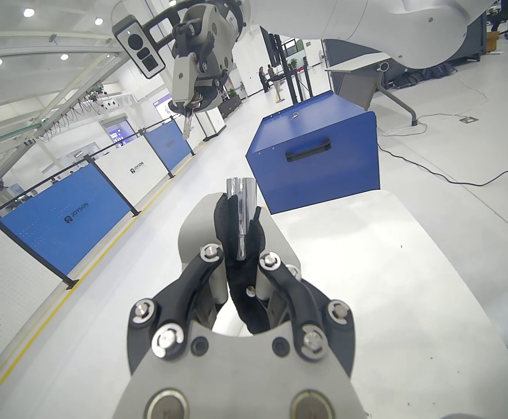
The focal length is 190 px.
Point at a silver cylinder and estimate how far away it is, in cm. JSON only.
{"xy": [242, 188], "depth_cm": 11.9}
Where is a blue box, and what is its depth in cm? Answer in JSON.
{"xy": [314, 152], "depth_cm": 59.2}
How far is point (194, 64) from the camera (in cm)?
19.1
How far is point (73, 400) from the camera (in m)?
1.030
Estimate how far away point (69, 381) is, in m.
1.154
